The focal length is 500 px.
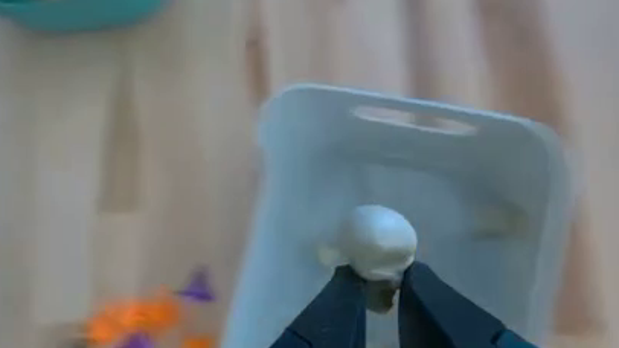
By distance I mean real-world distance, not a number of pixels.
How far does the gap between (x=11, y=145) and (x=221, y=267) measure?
18.7 centimetres

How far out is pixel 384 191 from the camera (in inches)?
11.55

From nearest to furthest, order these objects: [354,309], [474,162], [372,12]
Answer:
1. [354,309]
2. [474,162]
3. [372,12]

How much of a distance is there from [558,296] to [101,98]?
0.32 m

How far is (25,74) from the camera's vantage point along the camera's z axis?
378 millimetres

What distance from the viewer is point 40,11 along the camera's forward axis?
33.0 centimetres

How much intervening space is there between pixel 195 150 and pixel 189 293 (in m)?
0.09

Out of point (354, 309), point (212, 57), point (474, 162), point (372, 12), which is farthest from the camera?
point (212, 57)

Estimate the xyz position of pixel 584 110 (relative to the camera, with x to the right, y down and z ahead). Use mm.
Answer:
(158, -36, 275)

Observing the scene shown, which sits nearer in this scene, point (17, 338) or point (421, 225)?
point (421, 225)

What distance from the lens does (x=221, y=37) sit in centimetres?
34.2

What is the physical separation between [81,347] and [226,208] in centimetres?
13.3

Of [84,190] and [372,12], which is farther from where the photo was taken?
[84,190]

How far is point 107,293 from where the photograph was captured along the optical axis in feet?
1.07

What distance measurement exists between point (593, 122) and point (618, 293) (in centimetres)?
9.6

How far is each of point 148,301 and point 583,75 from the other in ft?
0.98

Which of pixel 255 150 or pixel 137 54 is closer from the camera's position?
pixel 255 150

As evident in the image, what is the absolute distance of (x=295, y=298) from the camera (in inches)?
11.59

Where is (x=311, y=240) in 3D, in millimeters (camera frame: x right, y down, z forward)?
(2, 41, 299)

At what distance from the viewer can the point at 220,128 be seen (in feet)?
1.08

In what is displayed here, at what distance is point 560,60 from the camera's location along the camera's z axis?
0.932 ft

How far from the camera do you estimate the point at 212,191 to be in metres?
0.32

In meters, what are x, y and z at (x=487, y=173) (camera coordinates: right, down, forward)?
(0.102, 0.000, 0.279)
